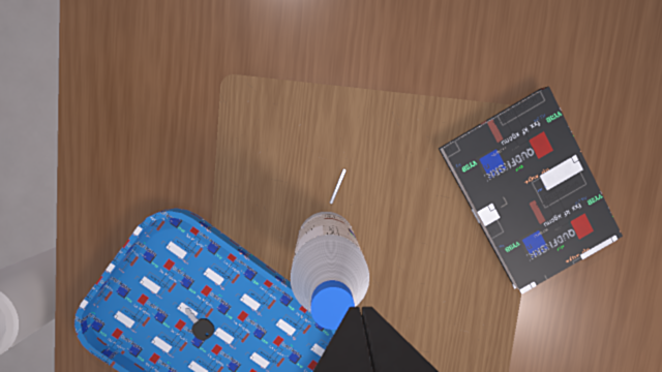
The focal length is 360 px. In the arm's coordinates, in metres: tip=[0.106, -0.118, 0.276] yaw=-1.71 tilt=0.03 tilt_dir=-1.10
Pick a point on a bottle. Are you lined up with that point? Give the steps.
Bottle: pixel (328, 269)
Where the gripper would land: (332, 203)
Offset right in the image ≈ -0.010 m
Offset up in the image ≈ -0.025 m
Image right, in the arm's axes = (cos(yaw), sin(yaw)) = (cos(-1.71), sin(-1.71)) = (-0.139, -0.990)
Image up, in the arm's axes = (-sin(yaw), cos(yaw)) = (0.990, -0.139)
Move = offset right · image right + offset up · image up = -0.010 · (-0.139, -0.990) + (-0.025) · (0.990, -0.139) = (-0.023, 0.013) m
Target = tip + move = (0.106, -0.118) + (-0.023, 0.013) = (0.083, -0.105) m
Distance to move = √((-0.023)² + 0.013²) = 0.026 m
Lined up (within 0.02 m)? 0.026 ≥ 0.02, so no
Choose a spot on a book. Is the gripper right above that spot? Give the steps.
Book: pixel (531, 190)
Where the gripper would land: (332, 203)
Offset right in the image ≈ 0.225 m
Offset up in the image ≈ 0.012 m
Image right, in the arm's axes = (cos(yaw), sin(yaw)) = (cos(-1.71), sin(-1.71)) = (-0.139, -0.990)
Image up, in the arm's axes = (-sin(yaw), cos(yaw)) = (0.990, -0.139)
Move = offset right · image right + offset up · image up = 0.225 · (-0.139, -0.990) + 0.012 · (0.990, -0.139) = (-0.019, -0.224) m
Target = tip + move = (0.106, -0.118) + (-0.019, -0.224) = (0.087, -0.342) m
Distance to move = √((-0.019)² + (-0.224)²) = 0.225 m
Lined up (within 0.02 m)? 0.225 ≥ 0.02, so no
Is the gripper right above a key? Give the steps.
Key: pixel (201, 327)
Where the gripper would land: (332, 203)
Offset right in the image ≈ -0.156 m
Offset up in the image ≈ -0.143 m
Image right, in the arm's axes = (cos(yaw), sin(yaw)) = (cos(-1.71), sin(-1.71)) = (-0.139, -0.990)
Image up, in the arm's axes = (-sin(yaw), cos(yaw)) = (0.990, -0.139)
Move = offset right · image right + offset up · image up = -0.156 · (-0.139, -0.990) + (-0.143) · (0.990, -0.139) = (-0.120, 0.174) m
Target = tip + move = (0.106, -0.118) + (-0.120, 0.174) = (-0.014, 0.056) m
Distance to move = √((-0.120)² + 0.174²) = 0.211 m
Lined up (within 0.02 m)? 0.211 ≥ 0.02, so no
